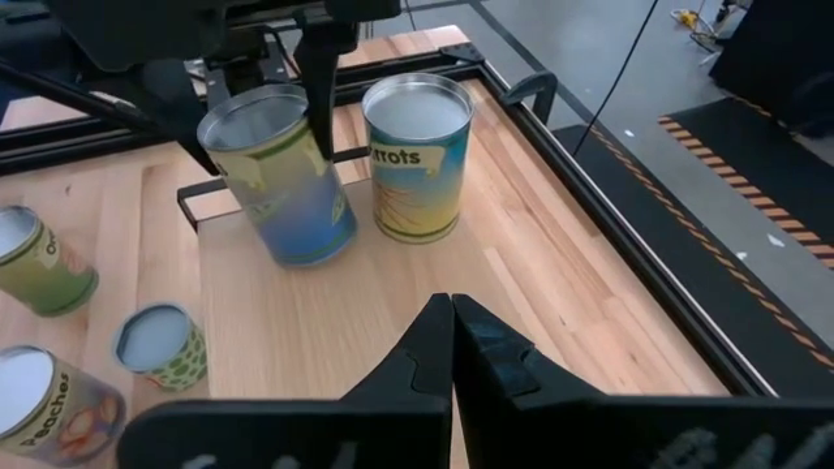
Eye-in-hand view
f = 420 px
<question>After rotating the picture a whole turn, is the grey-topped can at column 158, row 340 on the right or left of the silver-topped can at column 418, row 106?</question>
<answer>left</answer>
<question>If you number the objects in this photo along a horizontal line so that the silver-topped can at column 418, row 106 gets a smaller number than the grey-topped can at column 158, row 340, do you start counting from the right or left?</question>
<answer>right</answer>
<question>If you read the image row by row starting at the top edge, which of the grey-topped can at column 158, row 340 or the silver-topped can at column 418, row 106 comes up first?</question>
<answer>the silver-topped can</answer>
